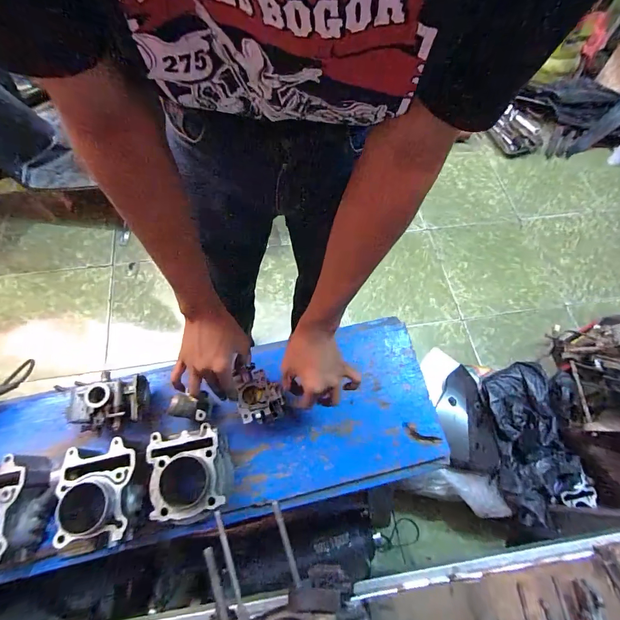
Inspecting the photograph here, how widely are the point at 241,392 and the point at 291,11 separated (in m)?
0.499

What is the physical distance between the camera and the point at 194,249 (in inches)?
17.73

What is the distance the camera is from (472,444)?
854 mm

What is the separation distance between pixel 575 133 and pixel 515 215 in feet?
1.717

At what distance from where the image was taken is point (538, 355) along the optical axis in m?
1.130

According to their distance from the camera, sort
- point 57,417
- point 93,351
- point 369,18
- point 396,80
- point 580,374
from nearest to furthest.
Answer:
point 369,18, point 396,80, point 57,417, point 580,374, point 93,351

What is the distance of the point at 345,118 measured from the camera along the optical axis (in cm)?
28.6

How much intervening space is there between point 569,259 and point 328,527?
4.136 ft

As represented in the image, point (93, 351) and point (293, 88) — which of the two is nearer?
point (293, 88)

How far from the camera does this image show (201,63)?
0.851ft

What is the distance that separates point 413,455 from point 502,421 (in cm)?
40.0

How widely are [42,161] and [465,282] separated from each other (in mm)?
1501

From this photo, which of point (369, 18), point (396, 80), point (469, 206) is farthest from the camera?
point (469, 206)

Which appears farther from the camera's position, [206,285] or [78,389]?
[78,389]

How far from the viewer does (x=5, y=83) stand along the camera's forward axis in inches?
44.55

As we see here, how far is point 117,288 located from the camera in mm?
1219

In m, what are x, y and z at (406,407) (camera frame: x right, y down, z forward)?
(0.169, 0.170, 0.620)

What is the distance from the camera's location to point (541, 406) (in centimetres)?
85.4

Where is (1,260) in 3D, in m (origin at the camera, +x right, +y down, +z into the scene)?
(-1.069, -0.171, 1.232)

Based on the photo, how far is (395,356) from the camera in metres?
0.659

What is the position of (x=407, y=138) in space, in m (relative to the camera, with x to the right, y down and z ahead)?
(0.086, -0.152, 0.315)

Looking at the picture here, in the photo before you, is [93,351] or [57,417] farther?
[93,351]

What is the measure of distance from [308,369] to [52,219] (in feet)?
4.427
